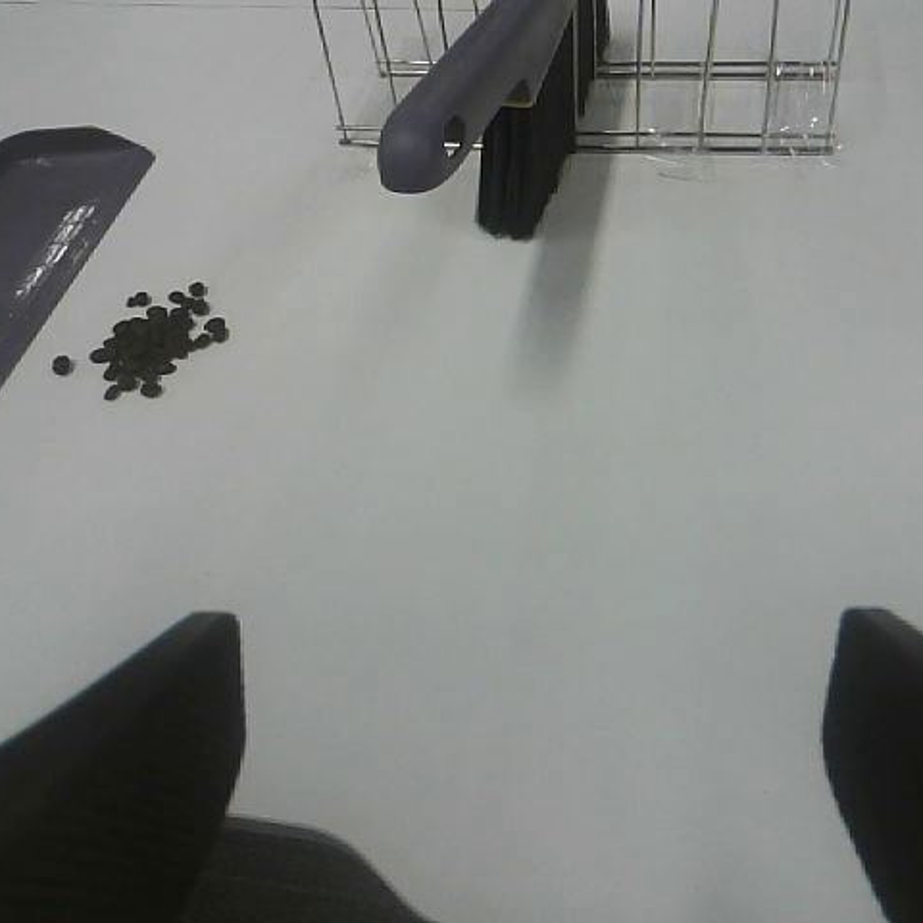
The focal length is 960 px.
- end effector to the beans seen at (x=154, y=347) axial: 37.5 centimetres
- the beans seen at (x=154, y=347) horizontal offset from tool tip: 18.4 centimetres left
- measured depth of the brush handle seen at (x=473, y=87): 37.6 centimetres
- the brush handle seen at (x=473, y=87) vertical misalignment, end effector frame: 6.2 centimetres up
